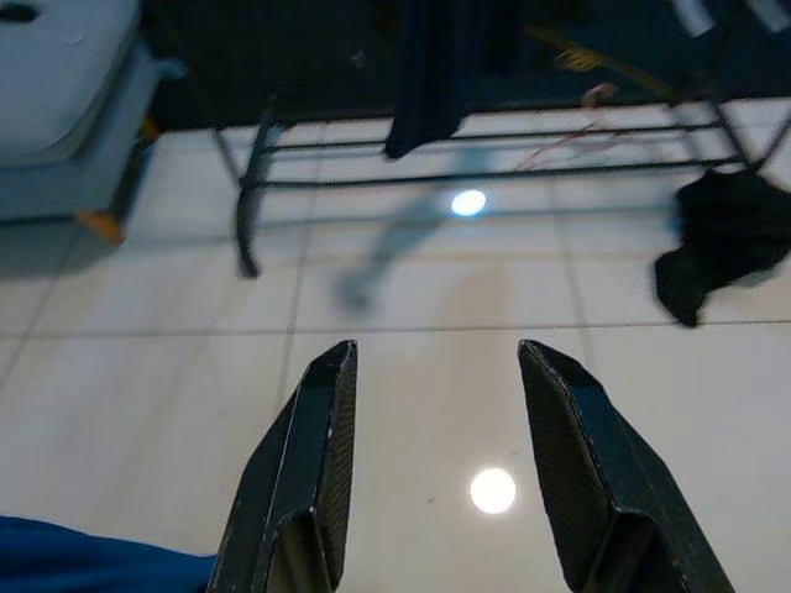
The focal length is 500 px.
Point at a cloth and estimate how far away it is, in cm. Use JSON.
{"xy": [734, 213], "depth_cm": 92.7}
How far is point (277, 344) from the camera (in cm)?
97.5
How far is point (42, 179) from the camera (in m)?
0.93
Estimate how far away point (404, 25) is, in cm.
70.4
